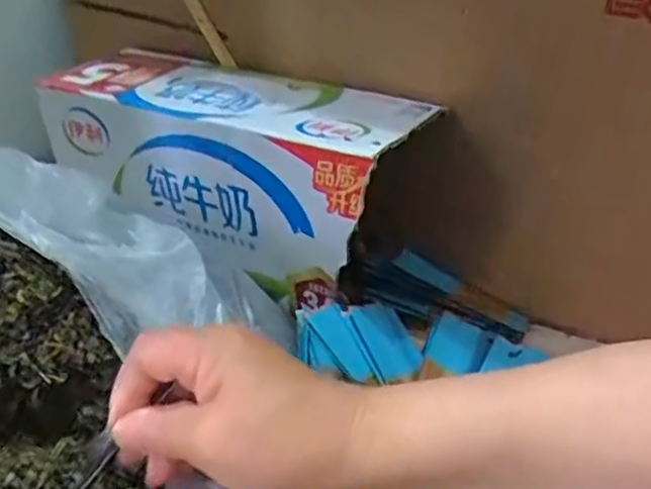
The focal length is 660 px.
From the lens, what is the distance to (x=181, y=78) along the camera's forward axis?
1.875 ft

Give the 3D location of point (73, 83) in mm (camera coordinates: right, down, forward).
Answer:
(-227, -145, 593)

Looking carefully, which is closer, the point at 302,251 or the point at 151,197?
the point at 302,251

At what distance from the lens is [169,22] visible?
61.8 cm

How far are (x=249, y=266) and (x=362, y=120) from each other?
6.35 inches

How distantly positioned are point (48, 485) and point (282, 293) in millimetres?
278

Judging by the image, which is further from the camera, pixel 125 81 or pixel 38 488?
pixel 125 81

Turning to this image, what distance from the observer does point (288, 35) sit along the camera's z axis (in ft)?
2.016

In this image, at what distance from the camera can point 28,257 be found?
382 millimetres

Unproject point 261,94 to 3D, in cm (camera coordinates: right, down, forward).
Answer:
(-5.2, -12.2, 53.5)

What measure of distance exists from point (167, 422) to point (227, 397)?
4.0 cm

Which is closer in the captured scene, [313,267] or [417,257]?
[313,267]

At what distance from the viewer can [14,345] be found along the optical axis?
33.2 cm

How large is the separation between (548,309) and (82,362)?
47.6cm

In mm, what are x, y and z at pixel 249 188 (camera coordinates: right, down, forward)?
(-59, -43, 508)

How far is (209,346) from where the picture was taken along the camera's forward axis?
275mm

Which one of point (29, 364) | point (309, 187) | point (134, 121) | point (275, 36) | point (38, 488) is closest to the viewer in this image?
point (38, 488)

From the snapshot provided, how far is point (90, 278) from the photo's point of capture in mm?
367

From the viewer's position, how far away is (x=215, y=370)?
0.874ft

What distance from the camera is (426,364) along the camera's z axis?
48.0 centimetres

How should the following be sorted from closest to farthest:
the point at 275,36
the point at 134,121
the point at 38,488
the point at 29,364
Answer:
the point at 38,488, the point at 29,364, the point at 134,121, the point at 275,36

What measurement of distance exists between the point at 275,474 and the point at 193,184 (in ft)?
1.085

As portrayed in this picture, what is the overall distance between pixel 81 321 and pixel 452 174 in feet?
1.256
